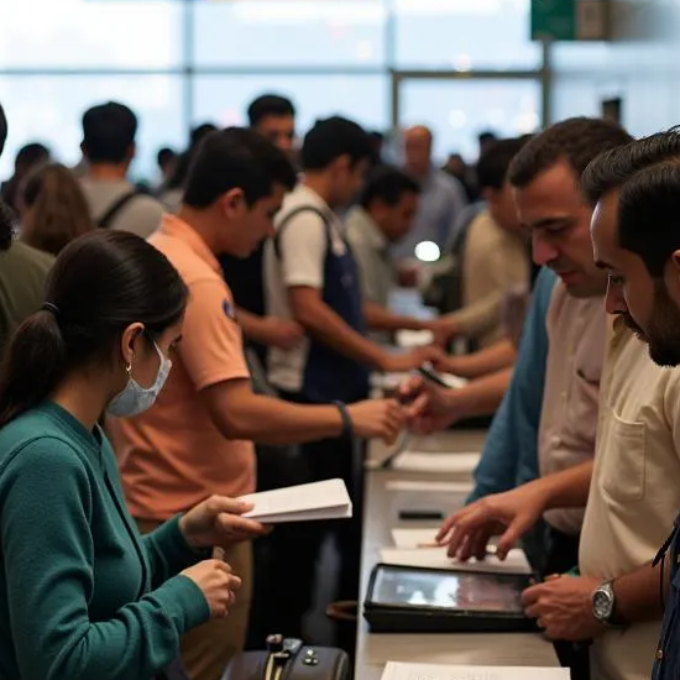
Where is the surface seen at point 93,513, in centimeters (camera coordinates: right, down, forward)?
(-36, 26, 249)

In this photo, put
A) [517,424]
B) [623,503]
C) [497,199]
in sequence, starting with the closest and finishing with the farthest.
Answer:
[623,503], [517,424], [497,199]

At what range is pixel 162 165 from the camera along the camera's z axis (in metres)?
11.8

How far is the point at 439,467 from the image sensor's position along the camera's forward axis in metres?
5.42

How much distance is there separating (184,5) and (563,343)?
14.0 metres

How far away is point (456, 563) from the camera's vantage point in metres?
3.70

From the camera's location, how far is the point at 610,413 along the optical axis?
9.63ft

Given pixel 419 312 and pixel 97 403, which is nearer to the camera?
pixel 97 403

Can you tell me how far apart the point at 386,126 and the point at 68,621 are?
14773mm

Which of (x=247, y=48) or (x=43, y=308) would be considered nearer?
(x=43, y=308)

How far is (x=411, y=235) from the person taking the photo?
38.2 ft

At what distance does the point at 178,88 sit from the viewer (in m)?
17.0

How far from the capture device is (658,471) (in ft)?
9.10

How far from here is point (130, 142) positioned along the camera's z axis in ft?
20.2

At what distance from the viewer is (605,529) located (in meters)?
2.91

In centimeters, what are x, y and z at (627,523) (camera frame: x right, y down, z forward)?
(48, 31, 285)

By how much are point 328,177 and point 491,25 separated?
35.9 feet

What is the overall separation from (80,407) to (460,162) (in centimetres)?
1166

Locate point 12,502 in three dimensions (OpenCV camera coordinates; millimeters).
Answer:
(-458, 228, 2372)

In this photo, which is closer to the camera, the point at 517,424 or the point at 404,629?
the point at 404,629

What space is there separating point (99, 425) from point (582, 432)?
1198 mm

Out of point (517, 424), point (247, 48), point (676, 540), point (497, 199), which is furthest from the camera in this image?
point (247, 48)

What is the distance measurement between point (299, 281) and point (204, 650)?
5.96 feet
